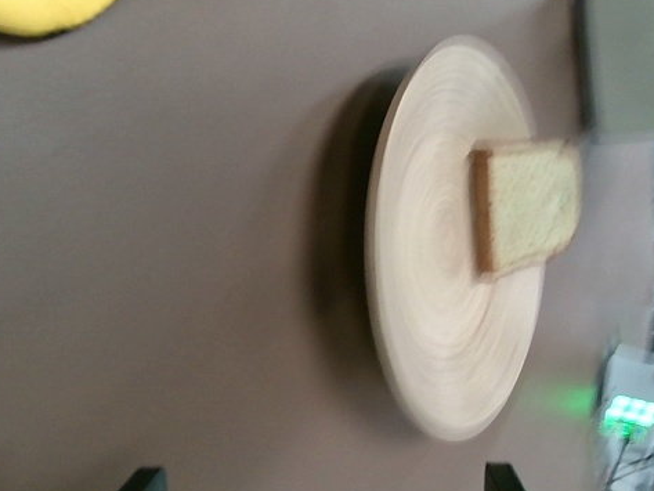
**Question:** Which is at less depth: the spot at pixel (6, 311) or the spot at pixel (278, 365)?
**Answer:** The spot at pixel (6, 311)

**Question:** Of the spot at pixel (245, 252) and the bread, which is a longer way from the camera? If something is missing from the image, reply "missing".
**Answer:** The bread

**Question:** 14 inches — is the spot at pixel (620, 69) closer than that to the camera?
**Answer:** Nope

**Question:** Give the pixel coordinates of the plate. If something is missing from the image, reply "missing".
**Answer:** (448, 246)

